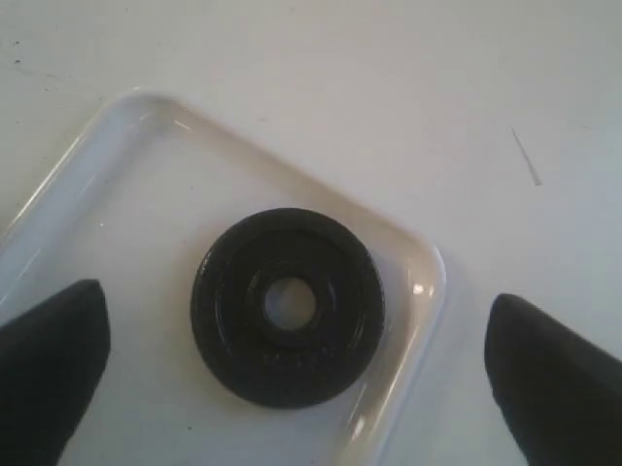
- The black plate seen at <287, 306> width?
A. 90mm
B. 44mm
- A
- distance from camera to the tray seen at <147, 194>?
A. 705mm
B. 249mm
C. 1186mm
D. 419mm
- B
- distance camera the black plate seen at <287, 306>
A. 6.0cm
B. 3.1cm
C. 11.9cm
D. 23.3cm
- D
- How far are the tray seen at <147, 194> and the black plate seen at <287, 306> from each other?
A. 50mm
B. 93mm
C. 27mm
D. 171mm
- B
